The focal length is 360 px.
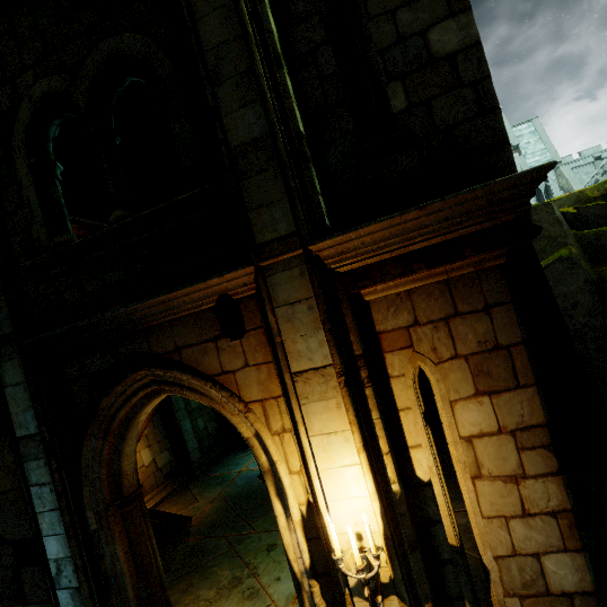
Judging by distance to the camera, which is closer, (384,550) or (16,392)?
(384,550)

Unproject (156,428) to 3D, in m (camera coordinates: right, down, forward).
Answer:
(-5.66, 4.82, 13.66)

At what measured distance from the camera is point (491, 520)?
3.38 m

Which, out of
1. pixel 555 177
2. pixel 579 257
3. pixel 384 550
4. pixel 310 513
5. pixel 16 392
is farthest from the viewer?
pixel 555 177

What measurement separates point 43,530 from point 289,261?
462cm

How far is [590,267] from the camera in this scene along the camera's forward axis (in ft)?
30.5

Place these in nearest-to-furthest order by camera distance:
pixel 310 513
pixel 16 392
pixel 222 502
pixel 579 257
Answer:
pixel 310 513 → pixel 16 392 → pixel 579 257 → pixel 222 502

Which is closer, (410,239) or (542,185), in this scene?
(410,239)

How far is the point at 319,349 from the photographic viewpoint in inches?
134

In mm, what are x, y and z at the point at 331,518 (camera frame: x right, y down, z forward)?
(264, 2076, 3379)

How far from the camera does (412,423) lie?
11.7 ft

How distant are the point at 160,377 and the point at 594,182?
175 feet

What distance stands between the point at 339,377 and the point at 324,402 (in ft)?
0.97

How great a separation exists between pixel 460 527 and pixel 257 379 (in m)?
5.97

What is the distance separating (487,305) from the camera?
338 cm

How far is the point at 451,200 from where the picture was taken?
3.04m

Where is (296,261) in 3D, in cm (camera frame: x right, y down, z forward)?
(-7, -39, 344)

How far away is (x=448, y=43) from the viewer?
3.39 metres

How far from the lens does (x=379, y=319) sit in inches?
144

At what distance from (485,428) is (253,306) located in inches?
101

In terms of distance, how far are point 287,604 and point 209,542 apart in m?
3.54

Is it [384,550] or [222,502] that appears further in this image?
[222,502]

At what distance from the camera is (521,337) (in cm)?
331
